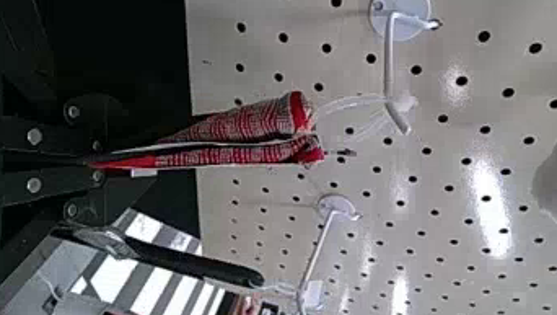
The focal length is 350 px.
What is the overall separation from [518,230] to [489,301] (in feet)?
0.354

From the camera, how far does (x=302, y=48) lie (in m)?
0.228

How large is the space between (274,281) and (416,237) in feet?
0.614

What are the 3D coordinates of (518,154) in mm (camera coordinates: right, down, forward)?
(165, -2, 231)

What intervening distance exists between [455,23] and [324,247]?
0.775 ft

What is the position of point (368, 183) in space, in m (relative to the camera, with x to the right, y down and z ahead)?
(0.074, 0.021, 0.284)

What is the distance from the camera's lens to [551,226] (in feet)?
0.852

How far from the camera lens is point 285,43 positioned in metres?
0.229

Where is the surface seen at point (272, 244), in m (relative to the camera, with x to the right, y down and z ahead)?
(-0.006, 0.092, 0.374)

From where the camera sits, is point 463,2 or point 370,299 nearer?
point 463,2

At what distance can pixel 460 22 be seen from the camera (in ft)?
0.629

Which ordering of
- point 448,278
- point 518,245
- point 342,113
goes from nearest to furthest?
point 342,113 → point 518,245 → point 448,278

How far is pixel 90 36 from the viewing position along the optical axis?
0.297 m

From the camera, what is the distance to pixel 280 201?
0.328m

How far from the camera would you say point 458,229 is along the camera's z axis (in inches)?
11.34

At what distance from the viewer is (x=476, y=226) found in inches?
11.06

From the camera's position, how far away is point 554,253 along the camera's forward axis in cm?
27.6

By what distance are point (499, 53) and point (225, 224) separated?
28.7 cm

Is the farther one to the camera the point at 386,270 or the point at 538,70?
the point at 386,270

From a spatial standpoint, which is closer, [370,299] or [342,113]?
[342,113]

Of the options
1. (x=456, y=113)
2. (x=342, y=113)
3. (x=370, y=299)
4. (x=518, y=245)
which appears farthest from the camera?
(x=370, y=299)

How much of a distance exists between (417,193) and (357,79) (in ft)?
0.361

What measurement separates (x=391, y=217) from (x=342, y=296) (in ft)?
0.492
